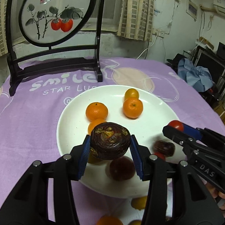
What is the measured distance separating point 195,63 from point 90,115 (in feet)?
5.32

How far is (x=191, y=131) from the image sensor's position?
131 millimetres

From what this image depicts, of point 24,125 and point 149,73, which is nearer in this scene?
point 24,125

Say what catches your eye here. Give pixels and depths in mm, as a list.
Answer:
- white plate (158, 110): 253 mm
- dark wrinkled passion fruit (110, 145): 101 mm
- dark red plum (122, 168): 126 mm

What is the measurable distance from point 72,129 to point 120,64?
14.27 inches

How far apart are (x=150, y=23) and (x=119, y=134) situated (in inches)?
39.75

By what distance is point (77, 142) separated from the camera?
0.591 ft

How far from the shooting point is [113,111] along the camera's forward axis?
9.71 inches

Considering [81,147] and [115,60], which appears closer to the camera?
[81,147]

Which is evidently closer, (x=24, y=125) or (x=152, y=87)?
(x=24, y=125)

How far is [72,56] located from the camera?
836 millimetres

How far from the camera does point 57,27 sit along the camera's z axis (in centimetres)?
21.7

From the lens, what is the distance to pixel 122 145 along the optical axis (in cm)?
10.3

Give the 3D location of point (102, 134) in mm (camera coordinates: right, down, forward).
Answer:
(-11, 23, 108)

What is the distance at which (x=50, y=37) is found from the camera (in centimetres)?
23.7

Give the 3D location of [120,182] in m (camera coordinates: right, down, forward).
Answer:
(0.013, 0.107, 0.136)

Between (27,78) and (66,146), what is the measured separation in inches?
14.67

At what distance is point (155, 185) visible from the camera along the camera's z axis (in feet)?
0.16
